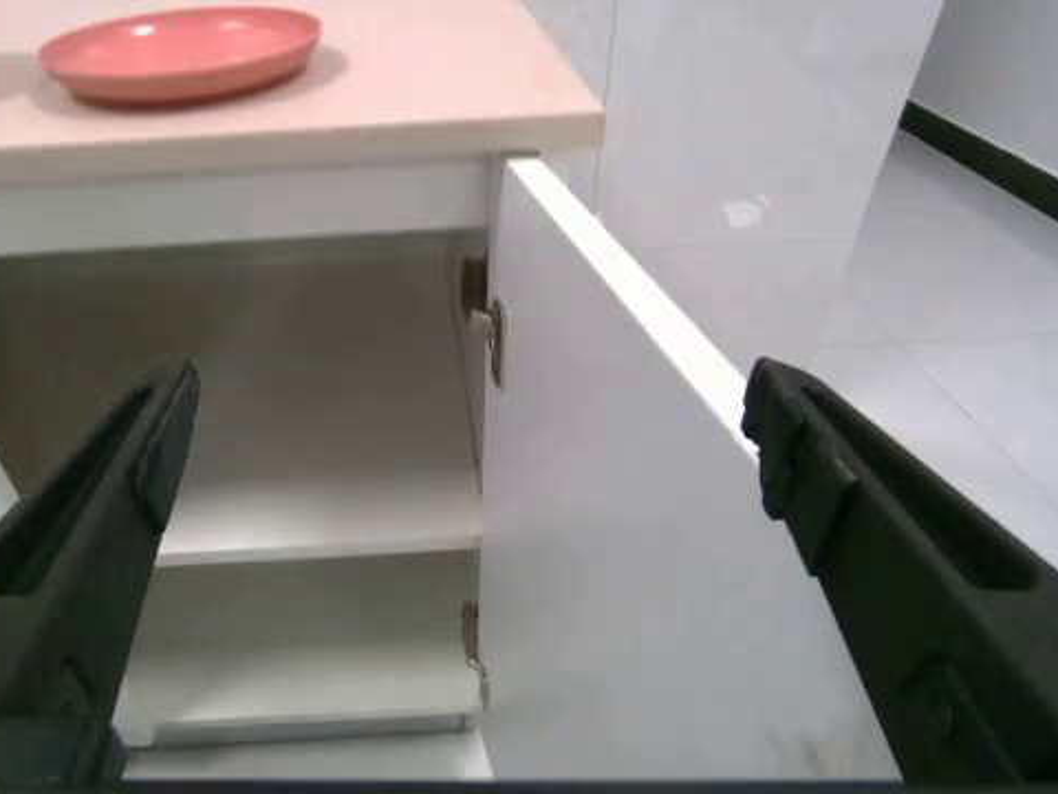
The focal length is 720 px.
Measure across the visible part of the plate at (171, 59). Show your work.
Physical size ≈ 15.0 cm
Edge pixels: (46, 73), (318, 43)
Size in pixels = √((318 − 46)² + (73 − 43)²) = 274 px
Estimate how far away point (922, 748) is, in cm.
7.9
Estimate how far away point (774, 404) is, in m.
0.114
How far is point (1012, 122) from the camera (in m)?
1.673
